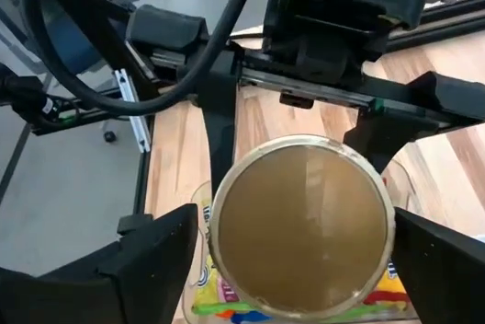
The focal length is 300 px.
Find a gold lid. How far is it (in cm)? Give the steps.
Location: (302, 224)
Endpoints: (212, 212), (392, 242)
Size in the image = √((392 − 212)² + (242 − 212)²) = 182 px
Actual size ≈ 5.8 cm
Depth = focal length × actual size / size in the image = 300 × 5.8 / 182 = 9.6 cm
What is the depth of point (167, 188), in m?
0.513
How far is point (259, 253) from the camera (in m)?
0.096
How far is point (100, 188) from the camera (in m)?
1.624
